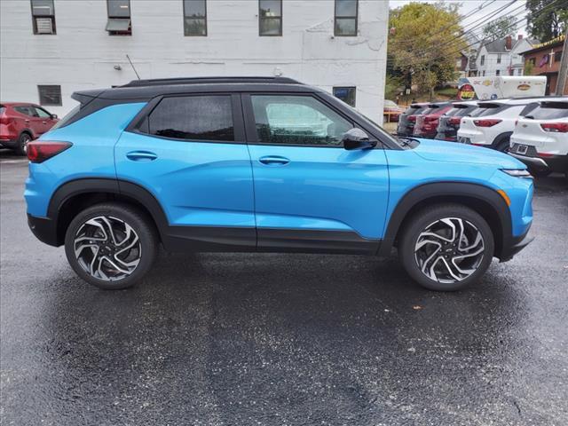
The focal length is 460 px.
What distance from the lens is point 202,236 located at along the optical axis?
3.79m

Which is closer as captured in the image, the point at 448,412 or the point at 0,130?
the point at 448,412

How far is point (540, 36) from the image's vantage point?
63750 mm

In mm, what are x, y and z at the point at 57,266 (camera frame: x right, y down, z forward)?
(-2312, 547, 4648)

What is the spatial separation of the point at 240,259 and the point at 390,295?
165 centimetres

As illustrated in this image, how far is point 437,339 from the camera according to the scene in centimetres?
318

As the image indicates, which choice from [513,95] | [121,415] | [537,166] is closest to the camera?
[121,415]

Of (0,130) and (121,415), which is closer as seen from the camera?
(121,415)

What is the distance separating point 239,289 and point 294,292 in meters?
0.49

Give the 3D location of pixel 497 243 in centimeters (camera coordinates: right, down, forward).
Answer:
(180, 26, 385)

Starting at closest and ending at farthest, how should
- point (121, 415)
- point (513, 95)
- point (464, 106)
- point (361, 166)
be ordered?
point (121, 415) → point (361, 166) → point (464, 106) → point (513, 95)

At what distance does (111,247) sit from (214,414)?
1980 millimetres

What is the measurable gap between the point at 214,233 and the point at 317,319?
3.59 feet

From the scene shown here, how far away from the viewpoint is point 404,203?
3.64m

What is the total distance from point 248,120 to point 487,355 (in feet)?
8.11

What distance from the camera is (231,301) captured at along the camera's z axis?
3811mm

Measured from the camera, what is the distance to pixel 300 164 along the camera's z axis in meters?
3.60

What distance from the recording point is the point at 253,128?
3.74m

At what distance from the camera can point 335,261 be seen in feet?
15.5

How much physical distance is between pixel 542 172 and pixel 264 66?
11825 mm

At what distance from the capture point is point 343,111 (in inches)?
146

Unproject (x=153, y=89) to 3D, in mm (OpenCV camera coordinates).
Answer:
(-1104, -1044, 3846)

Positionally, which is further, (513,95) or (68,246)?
(513,95)
